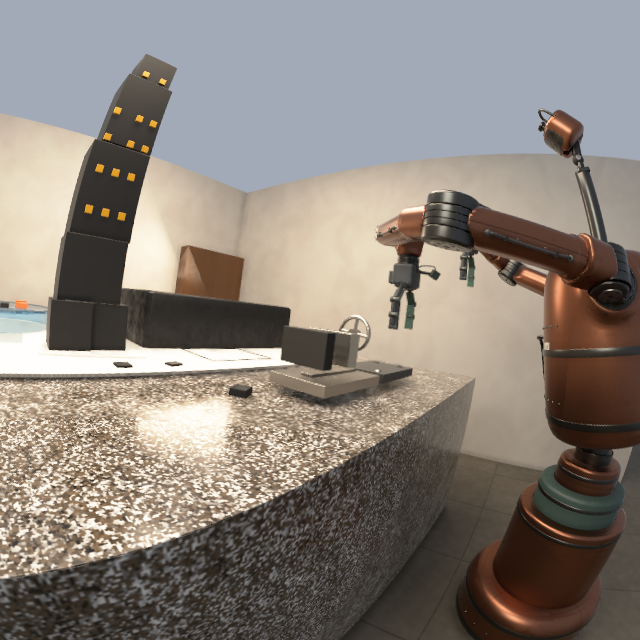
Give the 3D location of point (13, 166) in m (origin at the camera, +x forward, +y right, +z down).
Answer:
(1.618, -2.705, -1.355)

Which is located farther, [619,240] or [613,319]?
[619,240]

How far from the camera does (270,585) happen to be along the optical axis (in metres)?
0.32

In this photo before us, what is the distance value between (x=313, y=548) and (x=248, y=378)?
1.861 feet

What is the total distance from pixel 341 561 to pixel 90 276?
1.01 metres

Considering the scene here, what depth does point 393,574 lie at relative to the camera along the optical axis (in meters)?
0.85

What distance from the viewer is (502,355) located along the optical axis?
2.02m

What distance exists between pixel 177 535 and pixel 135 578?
2.43 inches

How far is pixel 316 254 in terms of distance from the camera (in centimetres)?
310.3

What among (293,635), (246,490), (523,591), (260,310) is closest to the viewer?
(246,490)

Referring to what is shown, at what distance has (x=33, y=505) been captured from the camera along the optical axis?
0.575ft

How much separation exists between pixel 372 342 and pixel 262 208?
7.069 ft

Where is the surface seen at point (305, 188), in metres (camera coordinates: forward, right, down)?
(3.251, -0.158, -1.430)

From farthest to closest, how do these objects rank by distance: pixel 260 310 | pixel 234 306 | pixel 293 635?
pixel 260 310 → pixel 234 306 → pixel 293 635

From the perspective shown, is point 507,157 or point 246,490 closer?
point 246,490

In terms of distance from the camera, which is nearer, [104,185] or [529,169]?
[104,185]

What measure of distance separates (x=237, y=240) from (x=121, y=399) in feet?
11.79

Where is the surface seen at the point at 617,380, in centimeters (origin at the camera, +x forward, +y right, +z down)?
(46.7, 64.9, 13.2)

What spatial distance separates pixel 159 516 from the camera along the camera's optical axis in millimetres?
238

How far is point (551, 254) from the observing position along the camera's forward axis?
1.469 ft

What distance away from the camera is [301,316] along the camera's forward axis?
10.404 feet

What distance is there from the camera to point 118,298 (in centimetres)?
88.3

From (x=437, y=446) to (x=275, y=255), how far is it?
290.6cm
